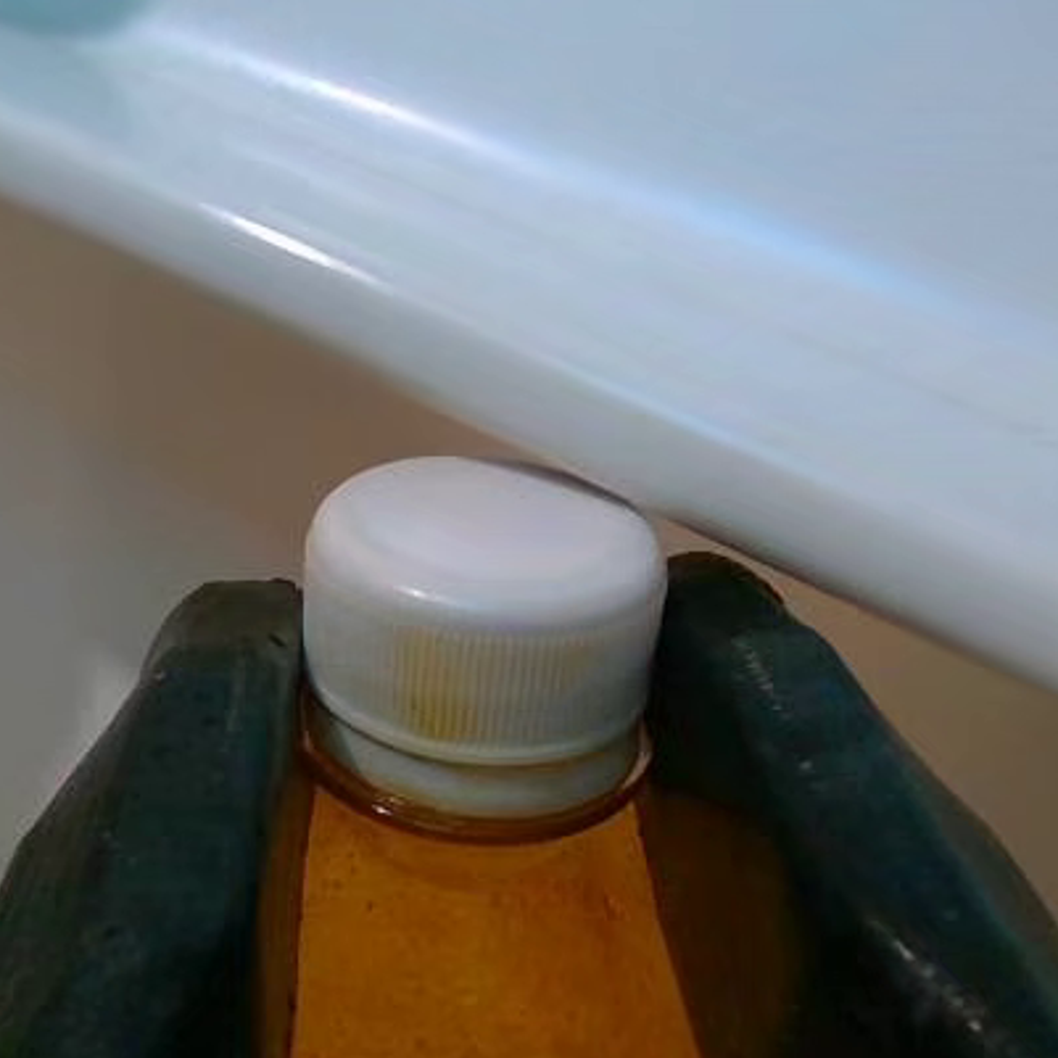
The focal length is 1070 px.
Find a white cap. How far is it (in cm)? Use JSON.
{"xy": [484, 594], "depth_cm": 7.2}
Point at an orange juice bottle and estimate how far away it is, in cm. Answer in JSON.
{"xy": [489, 1027], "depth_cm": 8.5}
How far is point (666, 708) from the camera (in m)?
0.08
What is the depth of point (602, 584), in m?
0.07
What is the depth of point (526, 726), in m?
0.07
